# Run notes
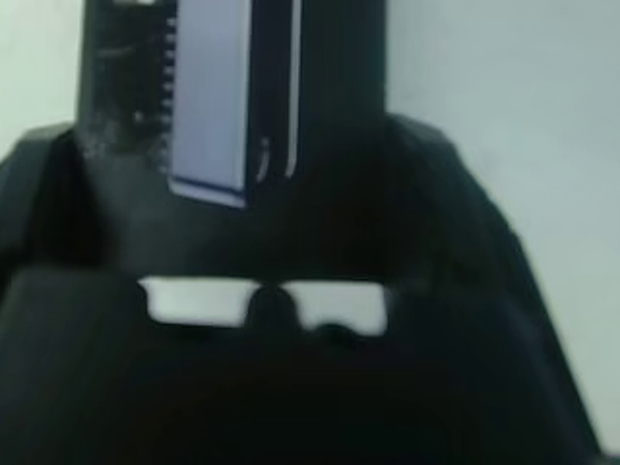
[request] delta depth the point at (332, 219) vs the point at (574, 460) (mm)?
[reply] 48 millimetres
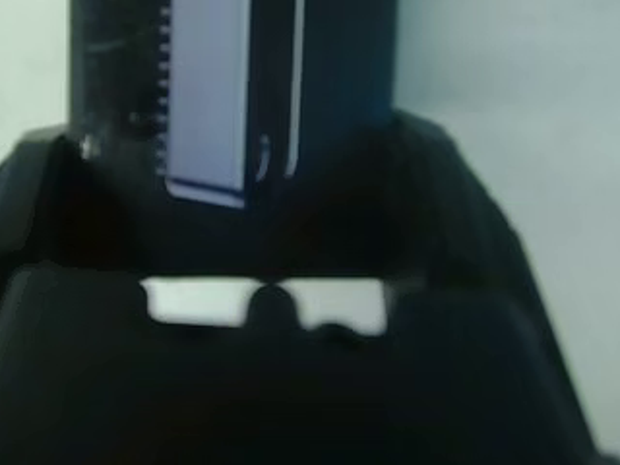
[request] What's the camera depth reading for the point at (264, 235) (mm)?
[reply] 98 millimetres
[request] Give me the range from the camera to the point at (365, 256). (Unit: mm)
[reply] 106 millimetres
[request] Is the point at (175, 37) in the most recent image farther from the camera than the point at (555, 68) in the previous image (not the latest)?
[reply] nope
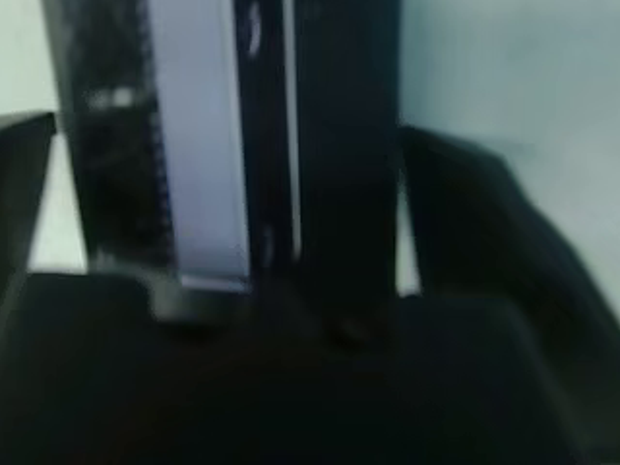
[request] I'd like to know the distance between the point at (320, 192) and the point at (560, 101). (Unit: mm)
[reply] 56 millimetres
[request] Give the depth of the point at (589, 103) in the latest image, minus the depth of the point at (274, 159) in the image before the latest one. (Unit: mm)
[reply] 28 millimetres
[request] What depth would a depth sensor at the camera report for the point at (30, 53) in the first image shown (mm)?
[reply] 145 millimetres
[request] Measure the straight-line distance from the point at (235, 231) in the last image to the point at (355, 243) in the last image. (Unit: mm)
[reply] 22 millimetres
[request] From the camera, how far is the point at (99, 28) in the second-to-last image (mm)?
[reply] 92 millimetres
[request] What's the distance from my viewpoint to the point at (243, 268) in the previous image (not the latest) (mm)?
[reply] 98 millimetres
